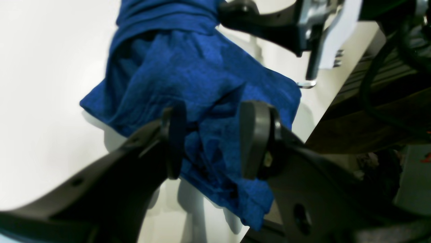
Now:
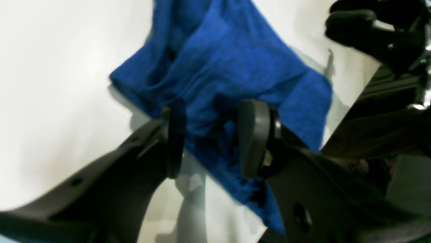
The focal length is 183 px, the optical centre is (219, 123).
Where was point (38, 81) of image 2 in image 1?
[18, 113]
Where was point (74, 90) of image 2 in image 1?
[51, 117]
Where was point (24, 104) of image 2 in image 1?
[8, 134]
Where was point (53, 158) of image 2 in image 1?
[36, 178]
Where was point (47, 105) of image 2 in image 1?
[28, 133]
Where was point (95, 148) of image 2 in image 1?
[74, 166]
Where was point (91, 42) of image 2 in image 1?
[63, 73]
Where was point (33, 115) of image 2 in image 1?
[16, 143]
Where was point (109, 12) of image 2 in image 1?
[79, 44]
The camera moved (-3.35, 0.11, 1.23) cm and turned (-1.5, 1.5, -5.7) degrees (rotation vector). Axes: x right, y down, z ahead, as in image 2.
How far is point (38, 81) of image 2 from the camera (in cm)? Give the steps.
Same point in image 1: (18, 113)
Lens distortion: small
Without the rotation = (18, 113) rotated by (1.5, -1.5, 5.7) degrees = (9, 87)
Disparity in x = 9 − 38 = -29 px
Pixels from centre = 9 − 219 = -210 px
Depth = (focal length × move right − pixels from centre × move ahead) / disparity = (183 × (-3.35) − (-210) × 1.23) / (-29) = (-613.05 − (-258.3)) / (-29) = -354.75 / (-29) = 12.2 cm
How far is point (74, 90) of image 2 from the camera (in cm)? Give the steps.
Same point in image 1: (51, 117)
Lens distortion: small
Without the rotation = (51, 117) rotated by (1.5, -1.5, 5.7) degrees = (43, 95)
Disparity in x = 43 − 74 = -31 px
Pixels from centre = 43 − 219 = -176 px
Depth = (focal length × move right − pixels from centre × move ahead) / disparity = (183 × (-3.35) − (-176) × 1.23) / (-31) = (-613.05 − (-216.48)) / (-31) = -396.57 / (-31) = 12.8 cm
